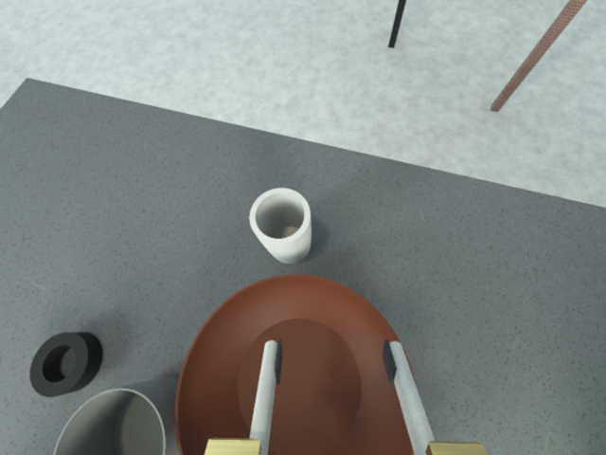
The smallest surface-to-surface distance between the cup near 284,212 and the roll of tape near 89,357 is 19.5 cm.
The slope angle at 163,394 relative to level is 89°.
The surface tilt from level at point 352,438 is 35°.
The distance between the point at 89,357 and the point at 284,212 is 23.2 cm.
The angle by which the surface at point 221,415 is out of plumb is 49°.
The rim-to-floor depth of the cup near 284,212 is 7.7 cm.
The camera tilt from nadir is 21°.
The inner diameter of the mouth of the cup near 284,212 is 4.2 cm.
